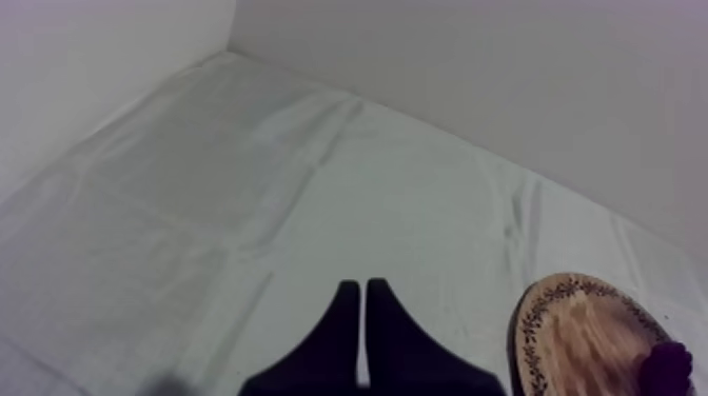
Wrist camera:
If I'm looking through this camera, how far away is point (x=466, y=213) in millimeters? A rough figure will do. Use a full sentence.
Point (x=466, y=213) sits 477mm from the camera.
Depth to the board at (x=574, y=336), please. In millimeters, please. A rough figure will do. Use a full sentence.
The board at (x=574, y=336) appears at a camera distance of 353mm.
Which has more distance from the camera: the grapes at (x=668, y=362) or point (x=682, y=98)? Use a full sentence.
Of point (x=682, y=98) and the grapes at (x=668, y=362), the more distant from the viewpoint is point (x=682, y=98).
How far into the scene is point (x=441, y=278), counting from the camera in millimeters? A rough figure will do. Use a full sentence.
The range from the camera to point (x=441, y=278) is 387mm.
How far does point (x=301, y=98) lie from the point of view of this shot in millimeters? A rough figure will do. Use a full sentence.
From the viewpoint of this photo, point (x=301, y=98) is 587mm away.
